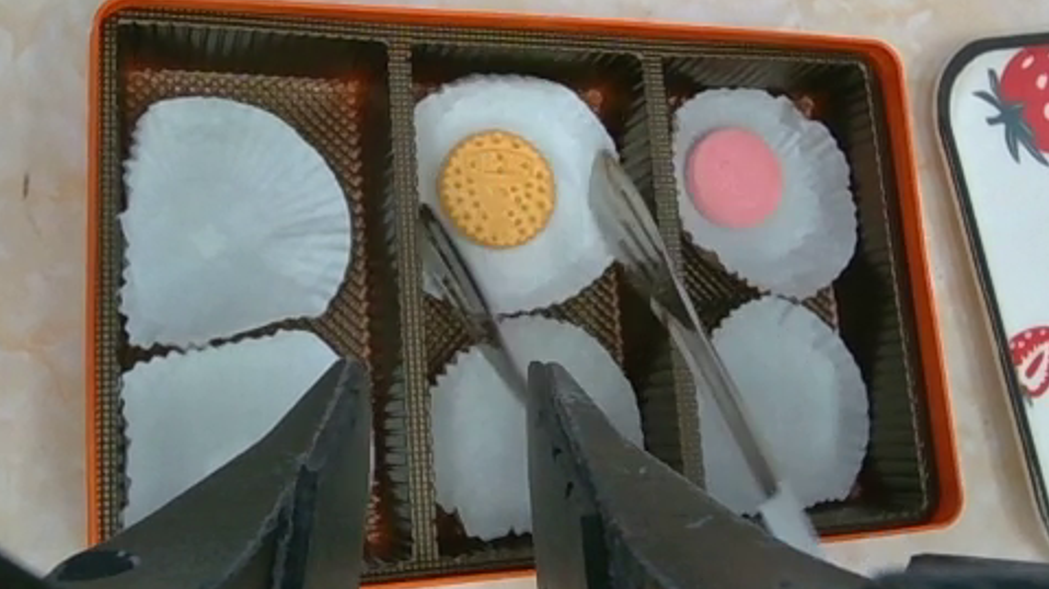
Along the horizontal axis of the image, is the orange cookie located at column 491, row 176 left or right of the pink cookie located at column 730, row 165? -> left
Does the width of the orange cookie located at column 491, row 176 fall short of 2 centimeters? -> no
